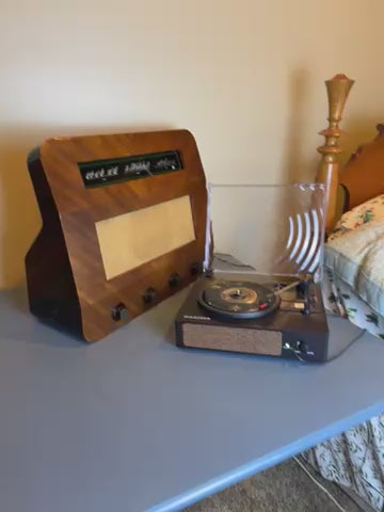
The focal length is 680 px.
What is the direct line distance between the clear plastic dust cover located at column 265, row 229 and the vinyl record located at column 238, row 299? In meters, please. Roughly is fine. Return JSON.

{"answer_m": 0.51}

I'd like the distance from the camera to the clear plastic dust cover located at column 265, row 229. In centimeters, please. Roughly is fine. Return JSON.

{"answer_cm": 196}

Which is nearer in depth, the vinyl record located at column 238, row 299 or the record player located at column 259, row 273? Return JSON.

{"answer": "vinyl record"}

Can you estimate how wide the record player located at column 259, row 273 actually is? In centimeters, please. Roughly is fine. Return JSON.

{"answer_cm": 29}

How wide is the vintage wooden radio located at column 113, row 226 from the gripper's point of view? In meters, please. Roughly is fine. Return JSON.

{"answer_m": 0.49}

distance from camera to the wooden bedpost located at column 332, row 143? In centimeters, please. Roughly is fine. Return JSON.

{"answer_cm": 191}

